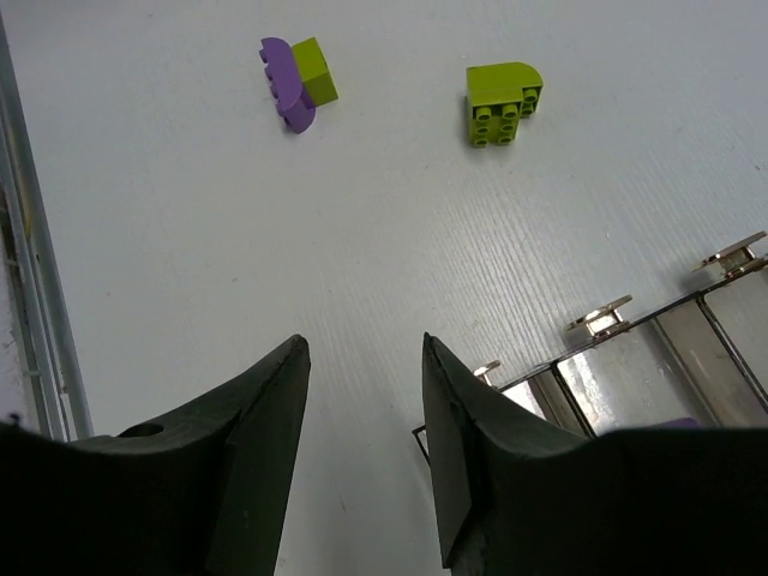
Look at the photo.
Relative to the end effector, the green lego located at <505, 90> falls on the right.
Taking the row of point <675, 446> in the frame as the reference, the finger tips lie above it.
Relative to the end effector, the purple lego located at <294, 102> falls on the left.
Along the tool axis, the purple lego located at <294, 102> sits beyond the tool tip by 227 millimetres.
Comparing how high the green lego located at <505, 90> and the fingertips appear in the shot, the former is higher.
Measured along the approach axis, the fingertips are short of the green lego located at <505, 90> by 201 millimetres.
